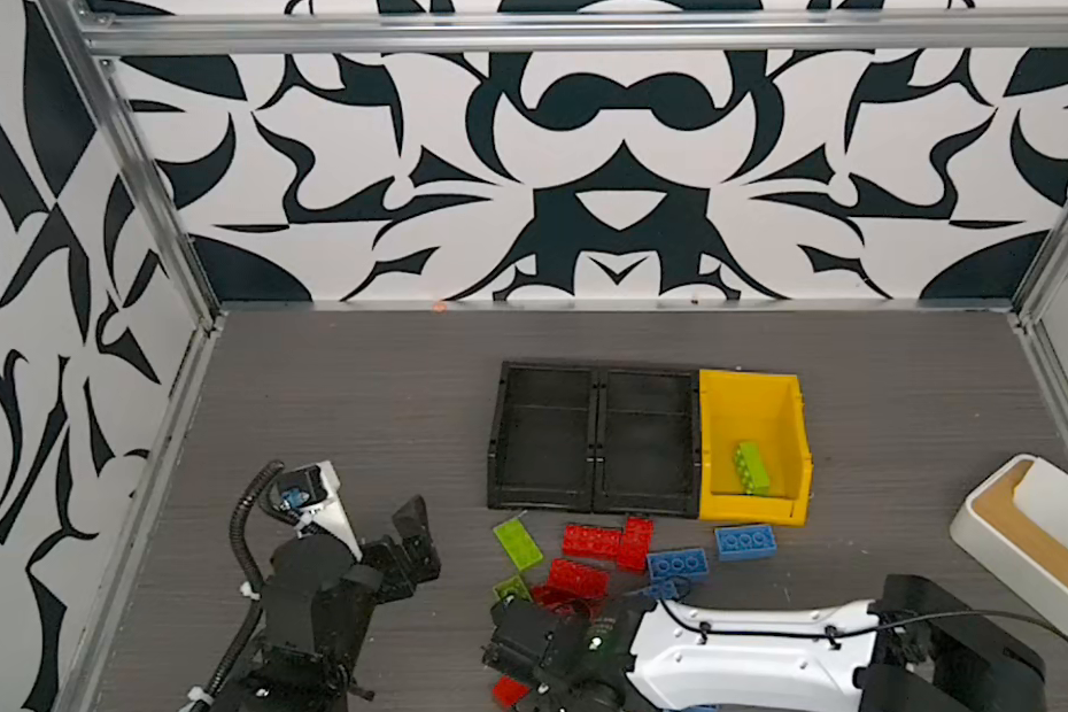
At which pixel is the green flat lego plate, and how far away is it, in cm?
(512, 535), 99.6 cm
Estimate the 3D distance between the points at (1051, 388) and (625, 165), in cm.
67.4
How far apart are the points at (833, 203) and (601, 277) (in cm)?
33.3
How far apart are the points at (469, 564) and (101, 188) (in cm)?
63.5
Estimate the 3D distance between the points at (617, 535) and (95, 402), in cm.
62.6
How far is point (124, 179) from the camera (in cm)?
107.9
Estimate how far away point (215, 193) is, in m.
1.134
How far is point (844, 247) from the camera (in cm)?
122.7
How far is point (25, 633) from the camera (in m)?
0.907
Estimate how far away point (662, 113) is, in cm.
106.4
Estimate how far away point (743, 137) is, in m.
1.090
